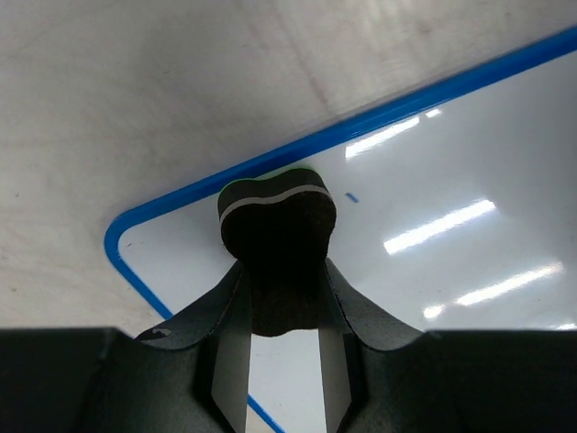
Identify whichever of the point at (192, 204) and the point at (341, 343) lies farther from the camera.
Answer:
point at (192, 204)
Judging from the image, how far is the small black eraser block @ (277, 227) from the point at (149, 115), in meters? Round it. Just the number.
Answer:
0.06
Please tell me whether the point at (247, 278) or the point at (372, 202) is farther from the camera.
Answer:
point at (372, 202)
Of the point at (471, 355) and the point at (149, 115), which is a longer way from the camera?
Answer:
point at (149, 115)
how far is the point at (341, 343) from the point at (192, 204) in real life
(in meters) Round it. Just the number.
Answer:
0.10
What's the depth to the small black eraser block @ (277, 227), in meters? Round it. Just the number.
Answer:
0.13
